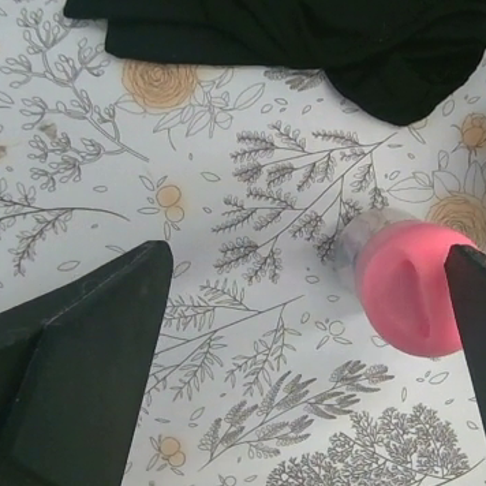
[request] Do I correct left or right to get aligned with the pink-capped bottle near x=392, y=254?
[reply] right
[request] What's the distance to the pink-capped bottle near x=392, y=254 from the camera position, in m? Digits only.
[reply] 0.167
